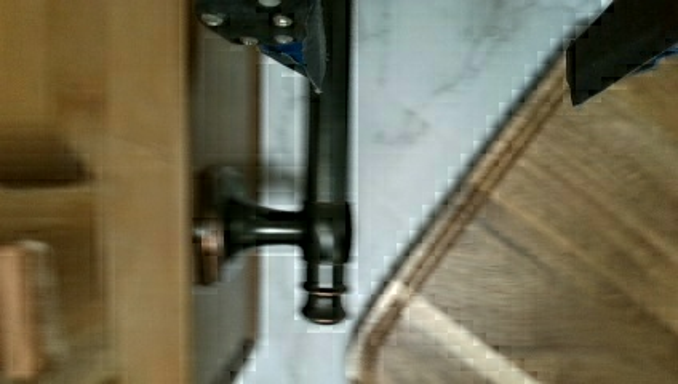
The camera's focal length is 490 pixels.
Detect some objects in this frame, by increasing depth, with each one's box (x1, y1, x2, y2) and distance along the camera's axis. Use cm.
- wooden drawer: [0, 0, 257, 384], 17.6 cm
- wooden cutting board: [349, 61, 678, 384], 28.3 cm

